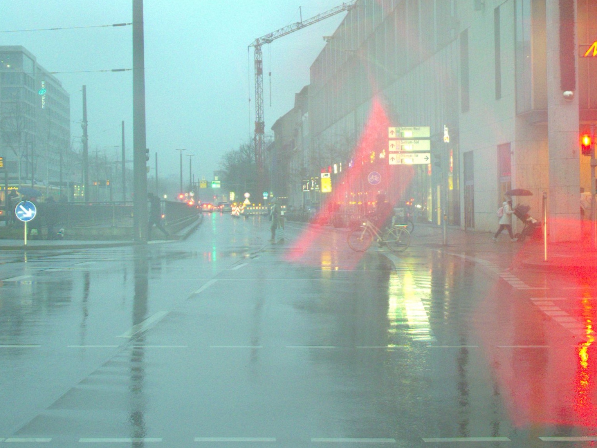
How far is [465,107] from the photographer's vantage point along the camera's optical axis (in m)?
56.5

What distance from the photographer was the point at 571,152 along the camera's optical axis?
45.1 meters

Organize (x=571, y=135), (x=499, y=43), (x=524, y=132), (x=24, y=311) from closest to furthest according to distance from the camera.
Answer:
(x=24, y=311), (x=571, y=135), (x=524, y=132), (x=499, y=43)

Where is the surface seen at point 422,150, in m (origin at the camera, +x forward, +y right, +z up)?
(56.70, 5.25, 3.10)

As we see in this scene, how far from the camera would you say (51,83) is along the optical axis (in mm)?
39375

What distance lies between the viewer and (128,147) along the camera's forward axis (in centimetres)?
3976

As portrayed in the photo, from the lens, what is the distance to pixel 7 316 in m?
39.2

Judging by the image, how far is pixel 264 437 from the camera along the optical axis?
8.33 metres

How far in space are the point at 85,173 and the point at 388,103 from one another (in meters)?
20.2

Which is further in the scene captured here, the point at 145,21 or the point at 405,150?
the point at 405,150

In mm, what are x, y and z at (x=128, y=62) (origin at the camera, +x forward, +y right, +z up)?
(39508, -5012, 4720)

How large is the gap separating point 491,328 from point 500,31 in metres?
12.4

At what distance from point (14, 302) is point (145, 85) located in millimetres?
9923

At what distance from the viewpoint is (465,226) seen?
56.7 metres

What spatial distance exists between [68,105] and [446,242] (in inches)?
872

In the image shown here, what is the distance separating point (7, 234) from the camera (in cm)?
4770

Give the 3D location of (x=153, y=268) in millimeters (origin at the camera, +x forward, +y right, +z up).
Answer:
(39717, -4305, -1301)

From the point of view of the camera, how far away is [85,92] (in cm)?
3954

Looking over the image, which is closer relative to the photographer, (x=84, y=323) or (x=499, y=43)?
(x=84, y=323)

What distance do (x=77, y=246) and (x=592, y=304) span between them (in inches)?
686

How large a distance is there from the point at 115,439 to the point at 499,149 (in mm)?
48916

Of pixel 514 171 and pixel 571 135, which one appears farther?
pixel 514 171

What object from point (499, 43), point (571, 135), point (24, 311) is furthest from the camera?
point (499, 43)
